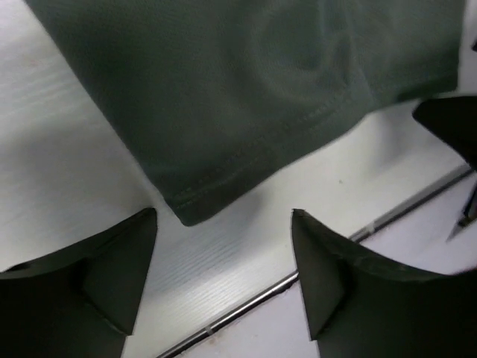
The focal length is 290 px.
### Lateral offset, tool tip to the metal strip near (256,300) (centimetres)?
Right 2.4 cm.

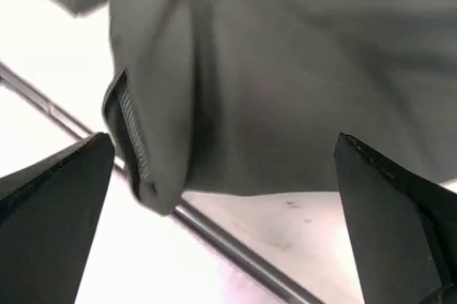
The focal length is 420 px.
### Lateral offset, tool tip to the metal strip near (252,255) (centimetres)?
Right 1.3 cm.

